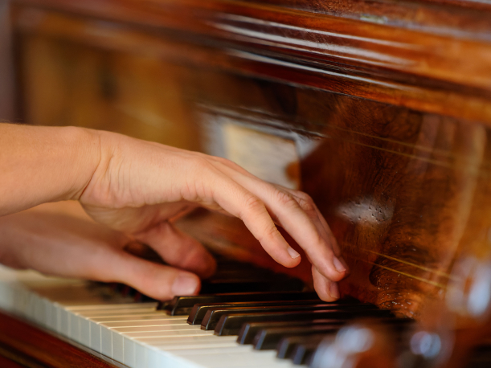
In the actual world, the spot at [341, 203] is how far from the black piano key @ [277, 308] in cm? A rough figure will do. Leave out the unit.
Answer: 8
If I'm looking through this camera, how far away is the black piano key @ [277, 308] in cm? A rough figure will do. Leave out the unit.
Answer: 56
Taking depth into account, what's the distance between the spot at [335, 139] and the spot at [134, 271] in cm? A rough figure will do. Leave out the unit.
Answer: 12
What depth would a depth sensor at the camera report for the spot at [335, 139] in cm? A rough figure will do. Leave out the unit.
Answer: 60
What distance separates the spot at [234, 195] from the camera in cm? A rough figure will do. Leave out the unit.
Answer: 55
How far into the scene is the spot at [341, 203], counting from the camera in cm? A rough figure will do. Leave out the unit.
Answer: 60
